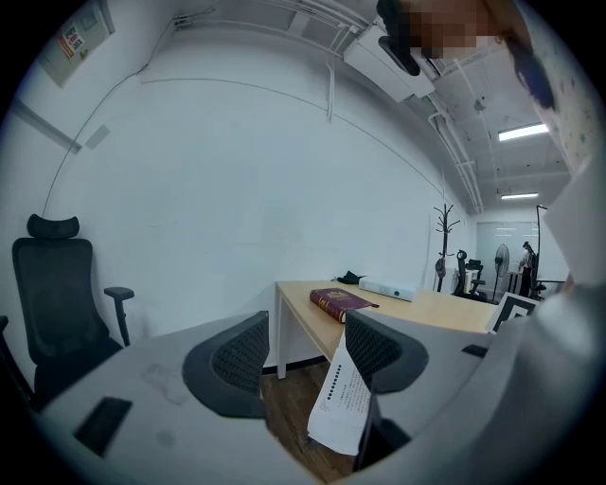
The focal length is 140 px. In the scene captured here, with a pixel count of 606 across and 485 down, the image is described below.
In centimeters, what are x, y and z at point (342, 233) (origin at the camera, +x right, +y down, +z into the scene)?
(27.3, -6.3, 102.9)

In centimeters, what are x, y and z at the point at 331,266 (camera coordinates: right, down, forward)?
(19.1, 17.5, 100.5)

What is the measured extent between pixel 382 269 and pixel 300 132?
4.349 feet

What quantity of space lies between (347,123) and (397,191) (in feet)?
2.73

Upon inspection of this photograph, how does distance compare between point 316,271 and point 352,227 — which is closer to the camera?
point 316,271

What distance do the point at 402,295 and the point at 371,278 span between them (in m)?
0.22

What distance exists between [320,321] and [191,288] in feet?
2.35

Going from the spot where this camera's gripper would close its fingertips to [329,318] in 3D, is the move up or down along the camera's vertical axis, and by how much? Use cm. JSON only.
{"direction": "down", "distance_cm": 20.8}

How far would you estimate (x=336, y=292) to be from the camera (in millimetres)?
609

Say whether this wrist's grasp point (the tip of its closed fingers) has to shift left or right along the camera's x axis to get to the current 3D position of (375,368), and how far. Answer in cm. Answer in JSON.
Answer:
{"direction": "right", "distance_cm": 2.9}

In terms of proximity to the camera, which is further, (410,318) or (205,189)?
(205,189)

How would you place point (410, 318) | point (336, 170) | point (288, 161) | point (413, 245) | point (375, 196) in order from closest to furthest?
point (410, 318), point (288, 161), point (336, 170), point (375, 196), point (413, 245)

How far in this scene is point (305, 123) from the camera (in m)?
0.88

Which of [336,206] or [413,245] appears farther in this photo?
[413,245]

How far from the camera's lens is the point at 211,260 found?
702 mm

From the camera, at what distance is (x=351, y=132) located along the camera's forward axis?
1043 mm

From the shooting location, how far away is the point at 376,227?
117.4 centimetres

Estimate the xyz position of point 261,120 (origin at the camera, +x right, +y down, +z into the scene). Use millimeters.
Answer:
(-284, -799, 755)

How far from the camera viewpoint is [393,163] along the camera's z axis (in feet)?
4.19

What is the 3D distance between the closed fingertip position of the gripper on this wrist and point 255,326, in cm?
5.0

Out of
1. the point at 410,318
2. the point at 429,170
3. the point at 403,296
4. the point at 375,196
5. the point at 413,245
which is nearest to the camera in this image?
the point at 410,318

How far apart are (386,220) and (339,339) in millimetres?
1210

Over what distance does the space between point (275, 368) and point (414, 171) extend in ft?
8.29

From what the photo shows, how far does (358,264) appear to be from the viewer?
1.11 m

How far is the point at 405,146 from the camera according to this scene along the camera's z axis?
1.40 m

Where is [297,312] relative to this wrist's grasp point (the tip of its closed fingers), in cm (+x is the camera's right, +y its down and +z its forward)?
(-3.5, 20.3, 38.5)

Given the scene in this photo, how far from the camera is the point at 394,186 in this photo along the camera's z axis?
50.35 inches
